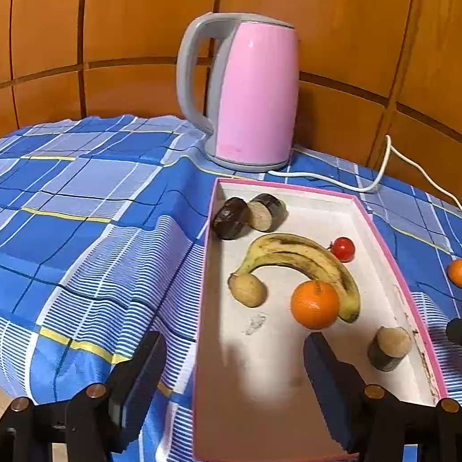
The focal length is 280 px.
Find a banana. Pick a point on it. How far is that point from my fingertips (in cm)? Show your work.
Where the fingertips would meet: pixel (233, 335), depth: about 13.1 cm
Banana: pixel (292, 251), depth: about 25.3 cm
Forward = object depth - fingertip depth = 25.3 - 13.1 = 12.2 cm
Right of the fingertips: about 5.5 cm
Down from the fingertips: about -4.6 cm
Straight-line distance = sqrt(forward^2 + right^2 + down^2) = sqrt(12.2^2 + 5.5^2 + (-4.6)^2) = 14.2 cm
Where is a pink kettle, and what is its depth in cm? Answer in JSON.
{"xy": [252, 97], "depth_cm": 33.0}
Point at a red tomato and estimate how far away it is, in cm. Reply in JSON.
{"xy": [342, 247], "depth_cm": 27.1}
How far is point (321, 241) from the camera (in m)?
0.305
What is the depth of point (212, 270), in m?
0.248
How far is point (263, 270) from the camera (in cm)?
26.0
